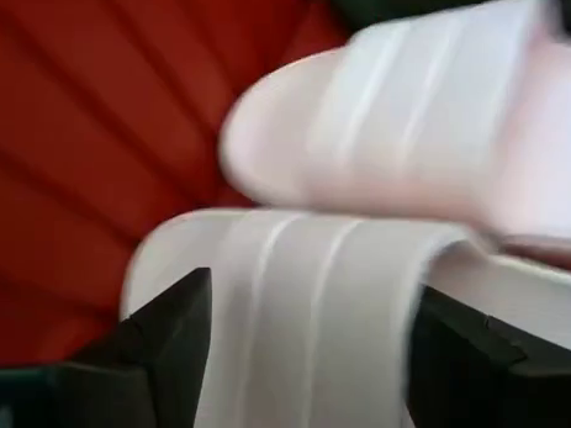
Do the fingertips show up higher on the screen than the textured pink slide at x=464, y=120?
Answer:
no
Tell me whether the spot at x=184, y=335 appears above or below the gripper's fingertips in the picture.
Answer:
below
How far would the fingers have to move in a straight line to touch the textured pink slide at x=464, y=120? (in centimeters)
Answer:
about 7.5 centimeters
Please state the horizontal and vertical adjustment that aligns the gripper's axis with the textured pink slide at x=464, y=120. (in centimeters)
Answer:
5.6 centimeters right, 3.9 centimeters up
